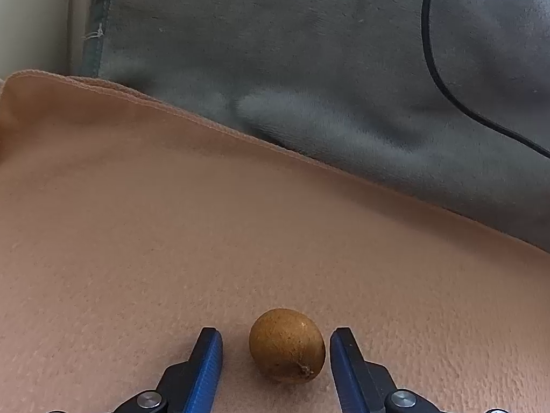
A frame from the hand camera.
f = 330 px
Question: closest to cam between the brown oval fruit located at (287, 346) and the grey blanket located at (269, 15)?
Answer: The brown oval fruit

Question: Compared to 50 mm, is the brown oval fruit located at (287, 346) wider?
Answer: No

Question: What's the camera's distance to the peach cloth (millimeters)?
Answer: Approximately 141 mm

